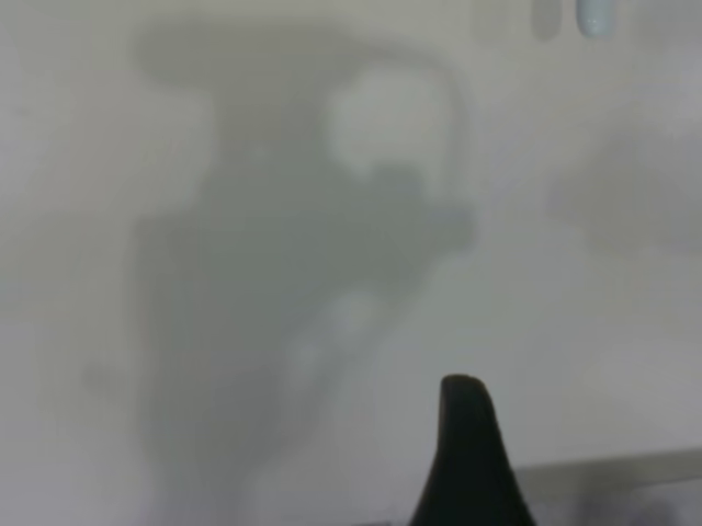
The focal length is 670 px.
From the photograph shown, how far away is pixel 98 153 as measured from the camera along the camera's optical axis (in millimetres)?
306

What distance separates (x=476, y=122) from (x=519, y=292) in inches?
3.48

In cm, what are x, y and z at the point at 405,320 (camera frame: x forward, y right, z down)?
(34.0, 2.4, 2.5)

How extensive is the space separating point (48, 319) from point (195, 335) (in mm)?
68

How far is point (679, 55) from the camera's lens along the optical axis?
322 millimetres

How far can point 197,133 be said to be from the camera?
0.31 meters

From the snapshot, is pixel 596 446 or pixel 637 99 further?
pixel 596 446

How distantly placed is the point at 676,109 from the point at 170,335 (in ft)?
0.88

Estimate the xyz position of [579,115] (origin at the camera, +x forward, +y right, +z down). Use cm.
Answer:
(32.4, 10.6, -7.5)

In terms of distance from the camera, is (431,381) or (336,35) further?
(431,381)

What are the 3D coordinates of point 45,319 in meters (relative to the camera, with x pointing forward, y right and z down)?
(0.322, -0.148, 0.023)

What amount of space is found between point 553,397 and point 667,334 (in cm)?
6.8

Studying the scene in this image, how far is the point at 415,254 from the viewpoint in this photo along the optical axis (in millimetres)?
332

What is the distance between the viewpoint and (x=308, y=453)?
1.157ft

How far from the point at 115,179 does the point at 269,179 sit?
0.07 meters

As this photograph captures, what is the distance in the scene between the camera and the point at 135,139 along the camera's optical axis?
1.004 ft

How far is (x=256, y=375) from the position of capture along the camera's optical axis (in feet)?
1.11

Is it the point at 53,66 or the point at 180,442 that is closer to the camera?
the point at 53,66

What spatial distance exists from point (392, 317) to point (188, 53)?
0.513 feet

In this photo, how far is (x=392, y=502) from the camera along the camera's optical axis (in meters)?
0.36

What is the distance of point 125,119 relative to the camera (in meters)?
0.30
